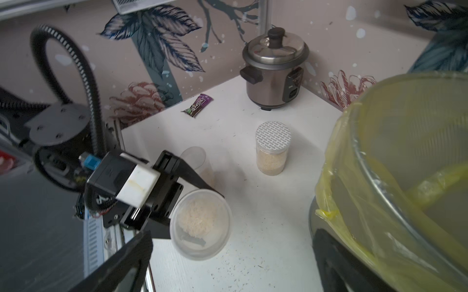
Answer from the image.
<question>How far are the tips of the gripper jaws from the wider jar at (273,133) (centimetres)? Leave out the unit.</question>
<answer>32.1</answer>
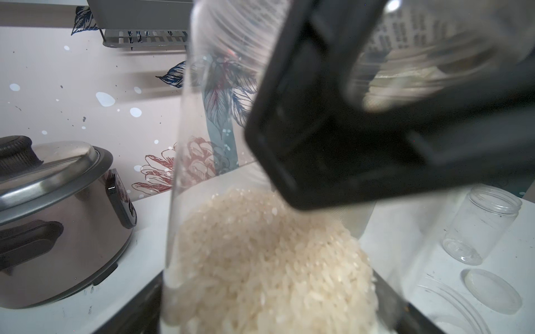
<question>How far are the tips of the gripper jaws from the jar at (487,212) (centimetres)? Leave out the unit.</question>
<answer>38.1</answer>
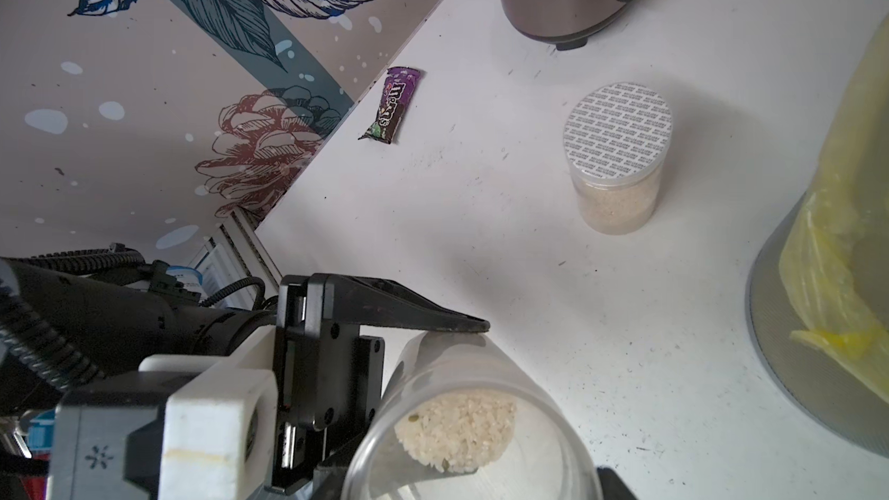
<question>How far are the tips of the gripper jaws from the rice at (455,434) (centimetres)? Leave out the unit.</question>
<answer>6.9</answer>
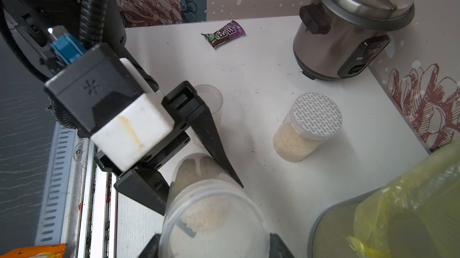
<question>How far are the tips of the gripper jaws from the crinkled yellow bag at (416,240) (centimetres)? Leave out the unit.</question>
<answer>18.3</answer>
